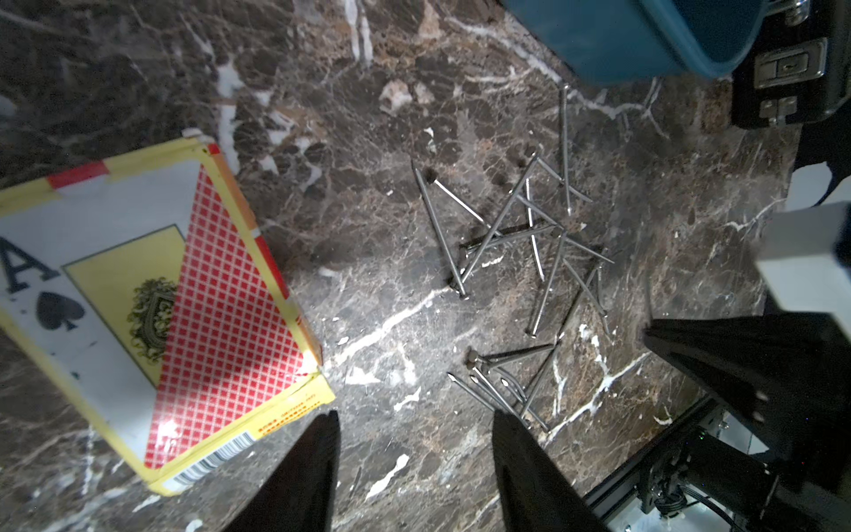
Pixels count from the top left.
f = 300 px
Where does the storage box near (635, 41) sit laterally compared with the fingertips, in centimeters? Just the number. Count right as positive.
10.1
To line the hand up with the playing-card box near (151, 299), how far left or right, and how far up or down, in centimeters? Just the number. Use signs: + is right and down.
[-8.4, -3.5]
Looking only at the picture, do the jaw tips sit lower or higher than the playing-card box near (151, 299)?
lower
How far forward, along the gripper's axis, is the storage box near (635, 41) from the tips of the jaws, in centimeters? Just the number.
10.3
